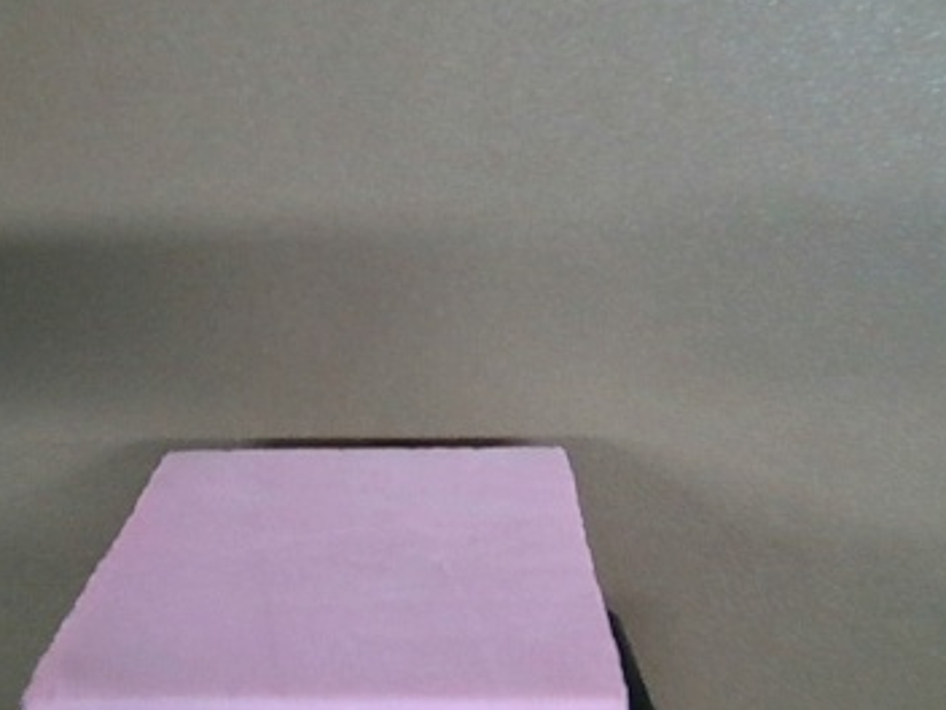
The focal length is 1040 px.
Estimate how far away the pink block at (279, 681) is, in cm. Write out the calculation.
Actual size ≈ 5.9 cm
Endpoints: (33, 681), (622, 681)
Size in pixels = 622 - 33 = 589 px
Distance = focal length × actual size / size in pixels = 1040 × 5.9 / 589 = 10.4 cm
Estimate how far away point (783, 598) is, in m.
0.174
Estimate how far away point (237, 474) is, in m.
0.153
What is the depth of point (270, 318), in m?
0.173
